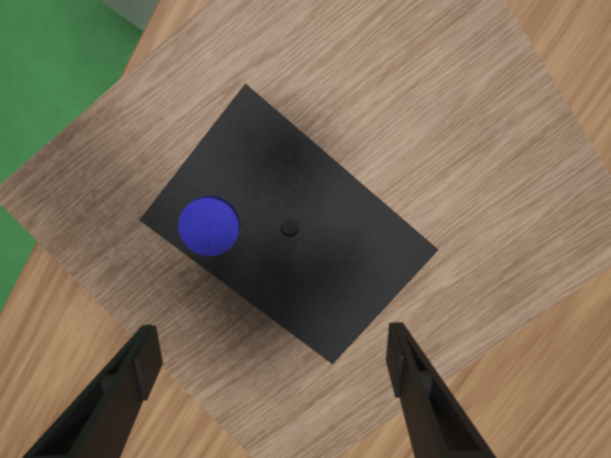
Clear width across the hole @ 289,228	0.5 inches
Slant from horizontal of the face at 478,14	0 deg
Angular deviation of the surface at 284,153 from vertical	90 deg
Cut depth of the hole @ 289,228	0.4 inches
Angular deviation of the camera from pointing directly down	13 deg
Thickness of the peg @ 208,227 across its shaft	1.7 inches
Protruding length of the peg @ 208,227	0.4 inches
